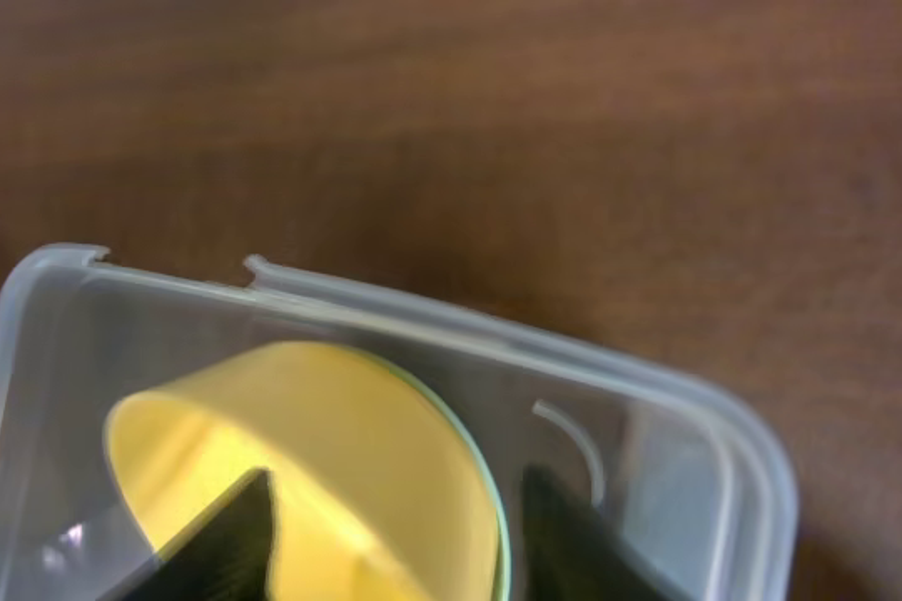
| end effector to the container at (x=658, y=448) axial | 7.3 centimetres |
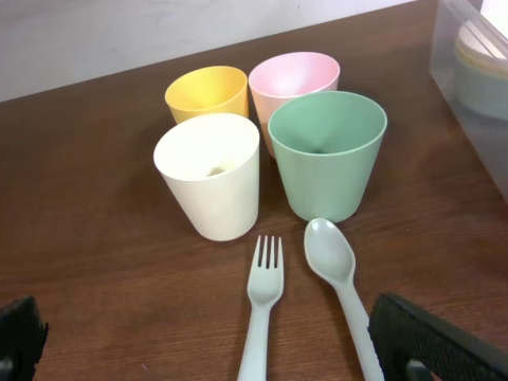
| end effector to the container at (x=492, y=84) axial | 18.6 centimetres |
